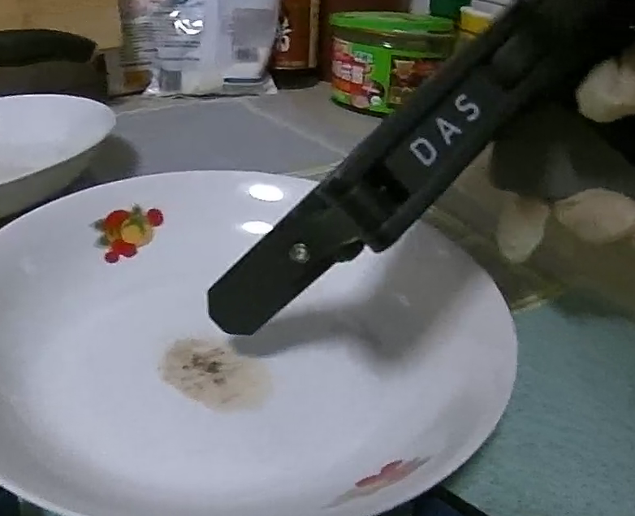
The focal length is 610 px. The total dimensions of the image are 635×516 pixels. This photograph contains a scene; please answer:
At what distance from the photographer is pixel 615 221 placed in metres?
0.184

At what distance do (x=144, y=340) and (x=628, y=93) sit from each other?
0.175m

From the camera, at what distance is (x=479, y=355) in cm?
17.8

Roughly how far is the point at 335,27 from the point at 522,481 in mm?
403

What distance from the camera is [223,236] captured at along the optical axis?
249 millimetres

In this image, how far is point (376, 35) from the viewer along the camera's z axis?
448 mm

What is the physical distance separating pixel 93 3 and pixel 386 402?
399 millimetres

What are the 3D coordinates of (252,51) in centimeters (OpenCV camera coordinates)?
(-5.0, -17.4, 48.5)

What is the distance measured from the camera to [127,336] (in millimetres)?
199

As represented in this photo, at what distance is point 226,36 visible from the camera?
18.72 inches

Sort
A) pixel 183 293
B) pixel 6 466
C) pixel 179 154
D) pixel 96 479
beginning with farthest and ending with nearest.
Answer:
pixel 179 154 → pixel 183 293 → pixel 96 479 → pixel 6 466

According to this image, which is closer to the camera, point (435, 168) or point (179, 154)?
point (435, 168)

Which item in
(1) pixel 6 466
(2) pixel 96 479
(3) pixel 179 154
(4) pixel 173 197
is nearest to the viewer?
(1) pixel 6 466

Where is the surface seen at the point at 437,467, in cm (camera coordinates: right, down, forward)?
(2.9, 4.7, 13.1)

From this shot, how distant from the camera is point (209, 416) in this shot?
0.557 ft

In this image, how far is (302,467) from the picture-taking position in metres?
0.157

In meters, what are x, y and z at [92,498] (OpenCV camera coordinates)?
(-0.051, 0.055, 0.125)

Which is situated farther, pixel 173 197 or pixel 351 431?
pixel 173 197

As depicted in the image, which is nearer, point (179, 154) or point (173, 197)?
point (173, 197)

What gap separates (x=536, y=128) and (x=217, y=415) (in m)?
0.134

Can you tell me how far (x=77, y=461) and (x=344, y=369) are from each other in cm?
8.9

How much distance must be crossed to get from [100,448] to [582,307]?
214 mm

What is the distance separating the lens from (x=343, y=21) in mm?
459
